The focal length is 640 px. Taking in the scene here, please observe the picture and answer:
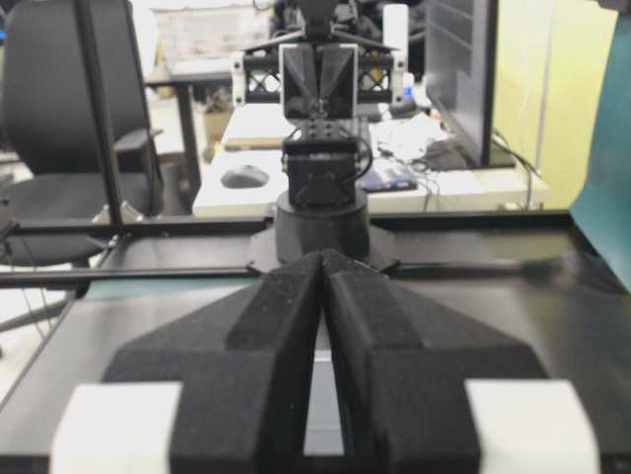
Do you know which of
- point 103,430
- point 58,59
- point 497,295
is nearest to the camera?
point 103,430

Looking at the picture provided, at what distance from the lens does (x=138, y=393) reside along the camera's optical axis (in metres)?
0.079

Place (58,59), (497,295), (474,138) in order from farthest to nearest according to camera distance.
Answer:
1. (58,59)
2. (474,138)
3. (497,295)

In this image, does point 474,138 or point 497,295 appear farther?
point 474,138

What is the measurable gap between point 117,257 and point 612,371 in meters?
0.586

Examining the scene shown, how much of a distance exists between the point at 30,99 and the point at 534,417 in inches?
73.48

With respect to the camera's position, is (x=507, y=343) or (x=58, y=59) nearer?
(x=507, y=343)

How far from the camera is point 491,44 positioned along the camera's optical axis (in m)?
0.941

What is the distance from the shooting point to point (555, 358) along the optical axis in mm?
615

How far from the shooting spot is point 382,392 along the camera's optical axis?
0.260 ft

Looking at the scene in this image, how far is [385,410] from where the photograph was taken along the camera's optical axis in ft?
0.257

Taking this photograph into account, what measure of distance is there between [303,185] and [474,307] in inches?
9.02

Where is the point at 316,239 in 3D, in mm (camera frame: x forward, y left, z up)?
(717, -6, 7)

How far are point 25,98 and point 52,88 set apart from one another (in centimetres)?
8.2

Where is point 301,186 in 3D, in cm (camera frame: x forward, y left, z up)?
(70.7, 1.2, 6.6)

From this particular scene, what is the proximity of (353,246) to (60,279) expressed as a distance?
35.7 centimetres

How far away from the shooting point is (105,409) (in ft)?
0.243

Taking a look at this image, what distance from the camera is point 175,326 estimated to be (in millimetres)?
96

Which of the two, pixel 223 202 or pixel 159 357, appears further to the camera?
pixel 223 202

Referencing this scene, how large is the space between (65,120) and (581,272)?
1424mm

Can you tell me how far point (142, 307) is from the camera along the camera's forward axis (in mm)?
706

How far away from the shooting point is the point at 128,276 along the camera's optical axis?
30.17 inches

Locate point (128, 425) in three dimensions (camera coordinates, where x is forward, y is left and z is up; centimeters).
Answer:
(7.3, 2.1, -2.0)
